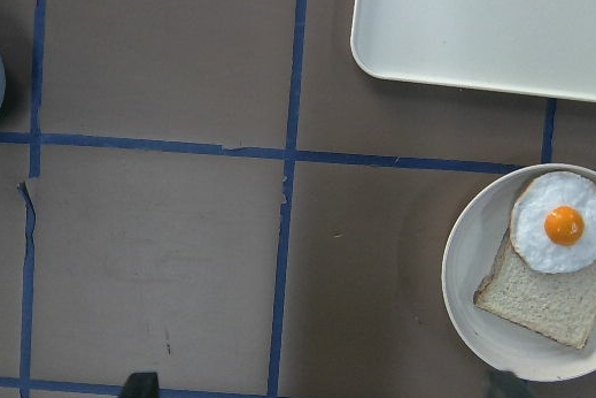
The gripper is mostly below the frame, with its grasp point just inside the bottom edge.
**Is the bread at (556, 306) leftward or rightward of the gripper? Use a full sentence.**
In the photo, the bread at (556, 306) is found to the right of the gripper.

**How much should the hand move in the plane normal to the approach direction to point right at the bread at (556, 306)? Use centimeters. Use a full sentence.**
It's 24.6 cm to the right and 8.0 cm down in the gripper's frame.

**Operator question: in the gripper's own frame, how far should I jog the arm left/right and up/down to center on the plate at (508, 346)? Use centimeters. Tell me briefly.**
Go 20.7 cm to the right and 12.2 cm down.

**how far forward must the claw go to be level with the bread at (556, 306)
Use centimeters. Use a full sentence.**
Along the gripper's pointing direction, the bread at (556, 306) lies ahead of the fingertips by 32.0 cm.

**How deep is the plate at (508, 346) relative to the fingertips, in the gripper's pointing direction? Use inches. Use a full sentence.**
The approach depth from the fingertips to the plate at (508, 346) is about 12.9 in.

